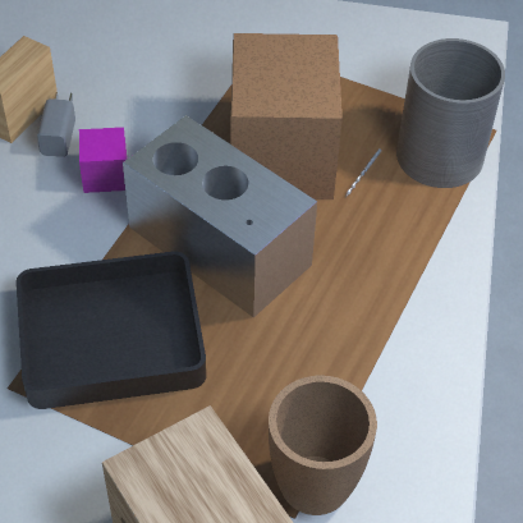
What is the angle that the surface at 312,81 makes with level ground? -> Approx. 0°.
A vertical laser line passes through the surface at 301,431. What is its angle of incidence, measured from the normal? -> Approx. 81°.
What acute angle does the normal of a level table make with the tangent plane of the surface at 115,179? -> Approx. 0°.
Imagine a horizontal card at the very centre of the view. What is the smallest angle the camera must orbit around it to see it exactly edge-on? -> Approx. 51°.
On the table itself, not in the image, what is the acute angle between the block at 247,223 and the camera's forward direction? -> Approx. 50°.
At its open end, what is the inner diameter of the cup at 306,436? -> Approx. 58 mm.
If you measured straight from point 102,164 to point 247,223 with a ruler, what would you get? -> Approx. 153 mm.
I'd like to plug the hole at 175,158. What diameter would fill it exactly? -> Approx. 34 mm.
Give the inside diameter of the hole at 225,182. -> Approx. 34 mm.
